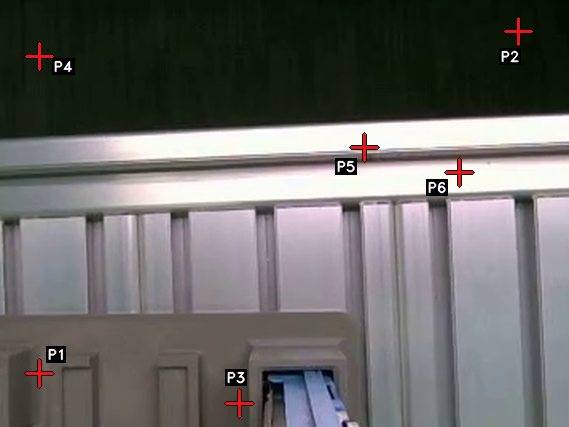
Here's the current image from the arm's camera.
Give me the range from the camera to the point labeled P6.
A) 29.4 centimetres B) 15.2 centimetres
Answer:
A
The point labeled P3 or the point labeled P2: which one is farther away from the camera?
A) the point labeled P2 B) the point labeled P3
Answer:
A
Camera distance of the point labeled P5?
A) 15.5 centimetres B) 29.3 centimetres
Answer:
B
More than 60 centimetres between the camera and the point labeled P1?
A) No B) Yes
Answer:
A
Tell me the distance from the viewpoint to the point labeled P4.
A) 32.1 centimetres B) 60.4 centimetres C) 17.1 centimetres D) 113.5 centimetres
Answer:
D
